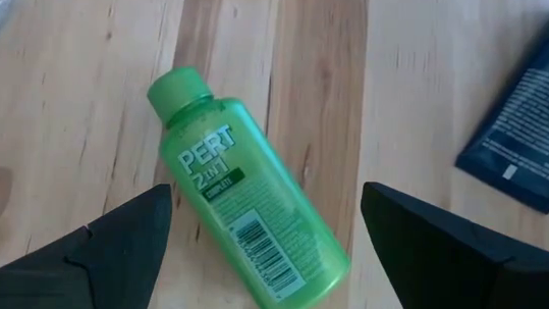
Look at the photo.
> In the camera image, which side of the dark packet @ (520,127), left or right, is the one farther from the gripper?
right
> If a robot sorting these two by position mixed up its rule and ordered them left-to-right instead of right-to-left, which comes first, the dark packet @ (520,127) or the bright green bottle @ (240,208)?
the bright green bottle
